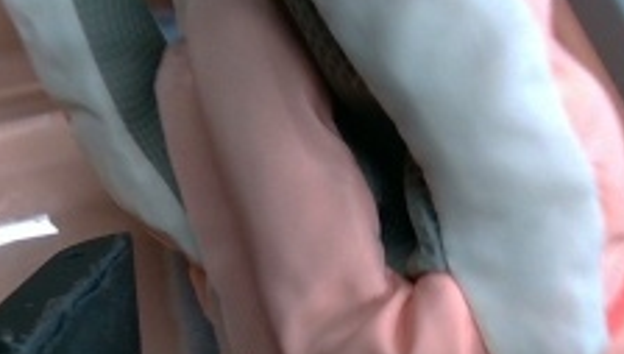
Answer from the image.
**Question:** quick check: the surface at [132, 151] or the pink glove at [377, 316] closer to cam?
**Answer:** pink glove at [377, 316]

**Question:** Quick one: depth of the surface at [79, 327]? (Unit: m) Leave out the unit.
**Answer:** 0.073

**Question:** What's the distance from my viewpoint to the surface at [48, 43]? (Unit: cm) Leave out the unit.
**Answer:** 8.7

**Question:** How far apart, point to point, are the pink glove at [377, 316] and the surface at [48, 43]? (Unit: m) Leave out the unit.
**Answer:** 0.060

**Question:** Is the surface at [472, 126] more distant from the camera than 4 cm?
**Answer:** yes

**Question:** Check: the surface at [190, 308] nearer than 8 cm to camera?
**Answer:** no

